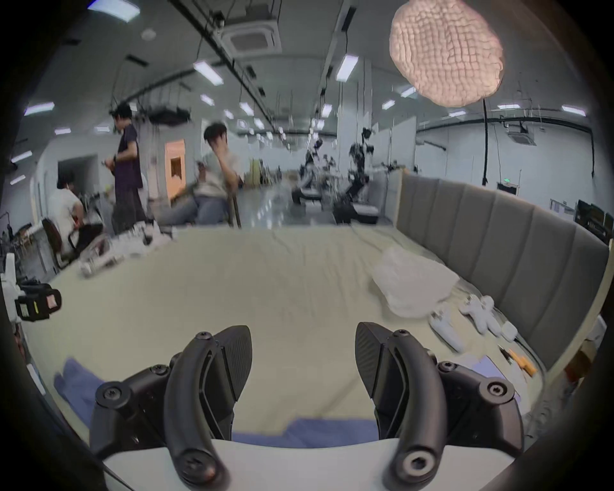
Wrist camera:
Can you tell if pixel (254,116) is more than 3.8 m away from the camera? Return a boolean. true
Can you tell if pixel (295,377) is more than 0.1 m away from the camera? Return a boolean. true
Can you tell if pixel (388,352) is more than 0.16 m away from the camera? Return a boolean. false
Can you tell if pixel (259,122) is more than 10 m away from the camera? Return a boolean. false
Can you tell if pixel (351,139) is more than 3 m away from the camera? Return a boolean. true
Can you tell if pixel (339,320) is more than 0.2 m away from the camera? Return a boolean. true
